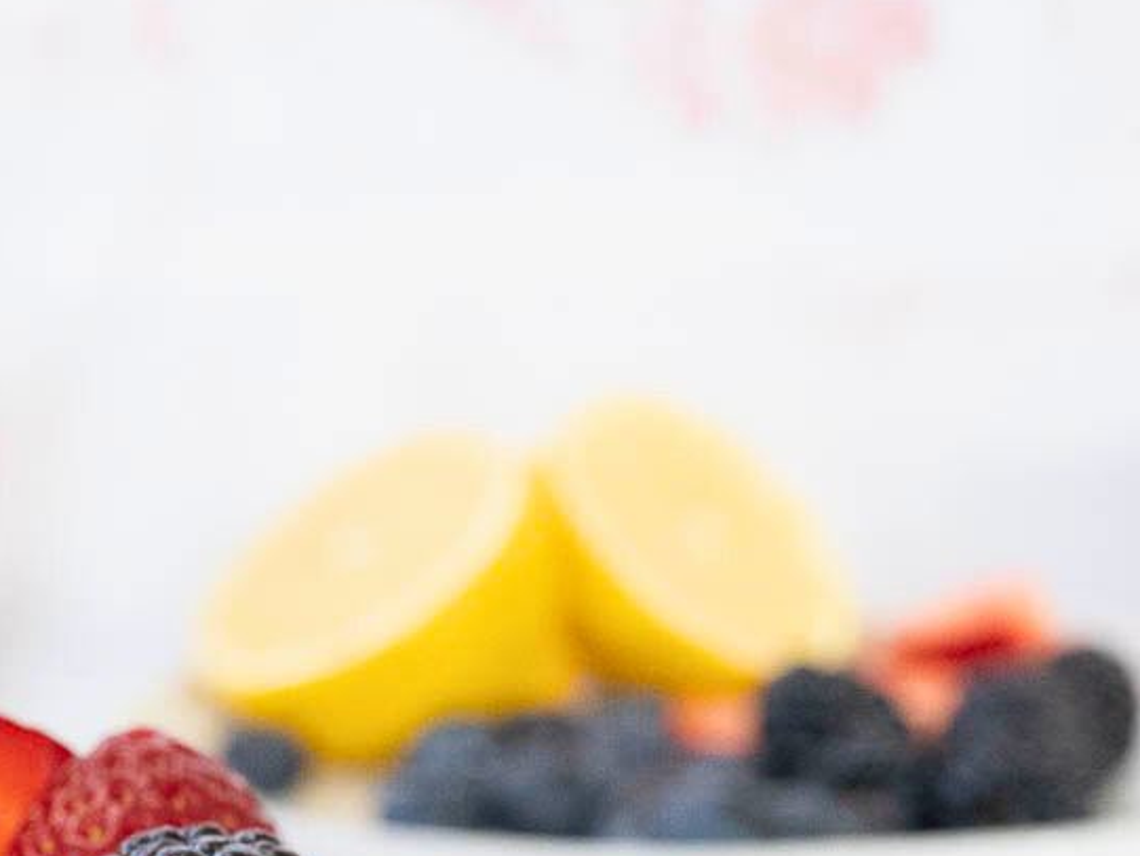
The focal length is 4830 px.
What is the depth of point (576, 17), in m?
0.75
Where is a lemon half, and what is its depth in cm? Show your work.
Pixel: (392, 601)
Endpoints: (201, 684), (555, 536)
Apparent size = √((555 − 201)² + (684 − 536)²) = 384 px
Physical size ≈ 5.0 cm
Distance from the camera = focal length × physical size / apparent size = 4830 × 5.0 / 384 = 62.9 cm
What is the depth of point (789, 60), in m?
0.75
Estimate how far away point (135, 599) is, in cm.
79.8
